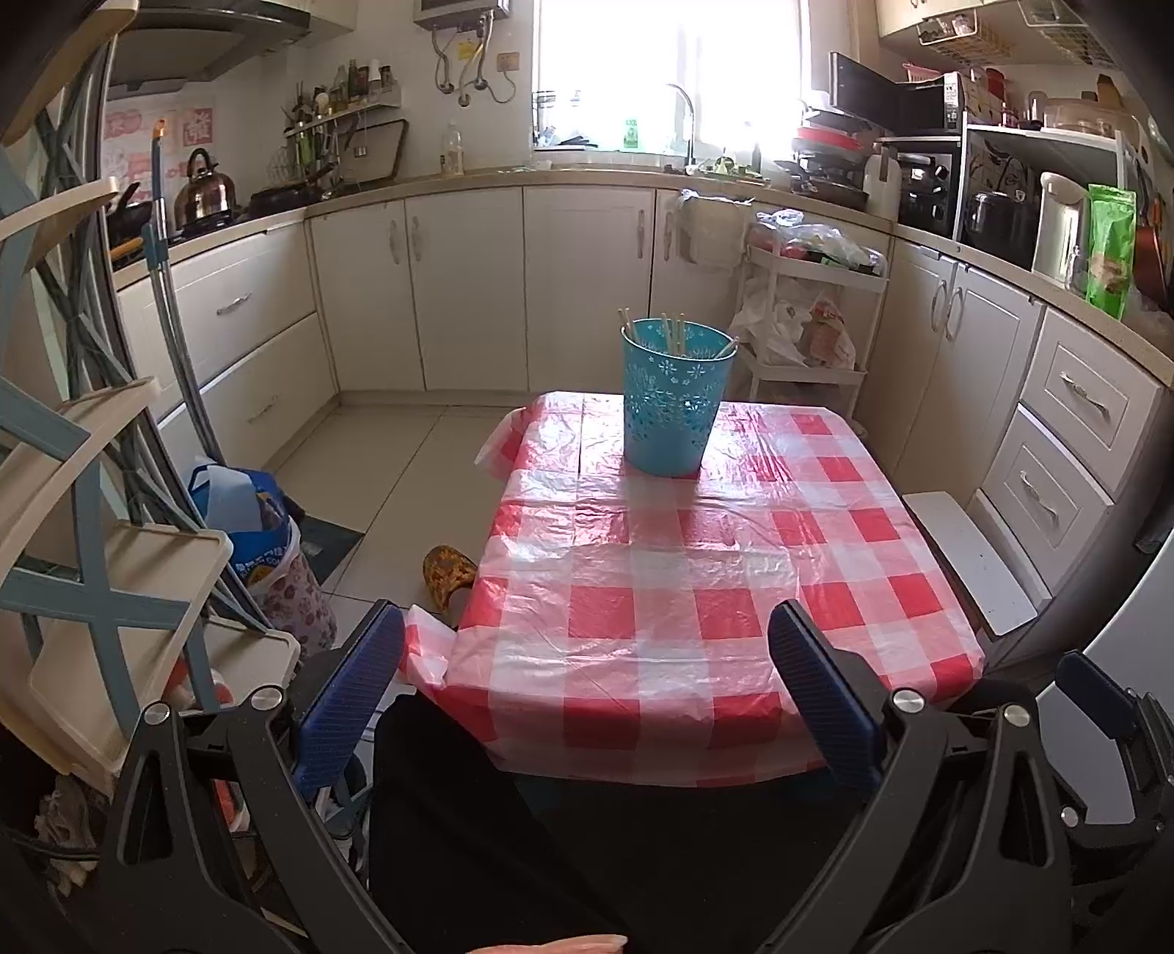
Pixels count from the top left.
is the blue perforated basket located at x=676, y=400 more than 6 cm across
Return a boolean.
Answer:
True
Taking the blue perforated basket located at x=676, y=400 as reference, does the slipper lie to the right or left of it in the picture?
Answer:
Left.
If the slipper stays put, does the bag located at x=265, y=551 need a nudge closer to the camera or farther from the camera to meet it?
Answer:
Farther.
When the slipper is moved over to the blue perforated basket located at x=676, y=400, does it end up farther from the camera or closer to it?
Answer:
Closer.
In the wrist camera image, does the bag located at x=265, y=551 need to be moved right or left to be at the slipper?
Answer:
Right.
